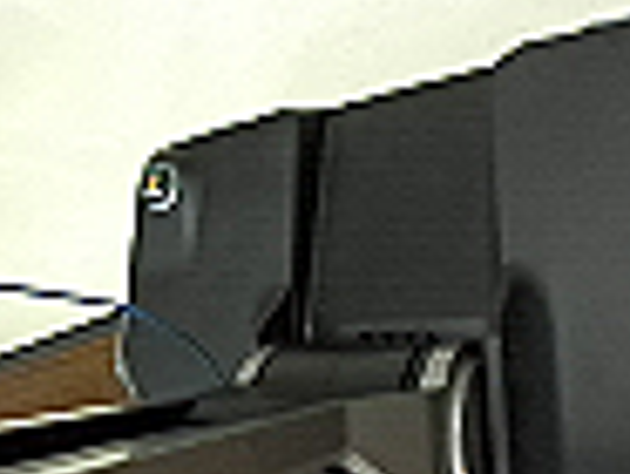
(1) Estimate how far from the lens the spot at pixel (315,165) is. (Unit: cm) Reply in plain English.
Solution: The spot at pixel (315,165) is at a depth of 62 cm.
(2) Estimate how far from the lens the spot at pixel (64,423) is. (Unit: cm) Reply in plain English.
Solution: The spot at pixel (64,423) is at a depth of 28 cm.
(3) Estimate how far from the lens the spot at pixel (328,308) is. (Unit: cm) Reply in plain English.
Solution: The spot at pixel (328,308) is at a depth of 57 cm.
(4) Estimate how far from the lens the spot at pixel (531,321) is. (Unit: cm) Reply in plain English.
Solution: The spot at pixel (531,321) is at a depth of 44 cm.
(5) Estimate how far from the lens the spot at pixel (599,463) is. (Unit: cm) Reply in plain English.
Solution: The spot at pixel (599,463) is at a depth of 40 cm.
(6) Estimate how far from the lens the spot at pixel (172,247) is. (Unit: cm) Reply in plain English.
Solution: The spot at pixel (172,247) is at a depth of 66 cm.
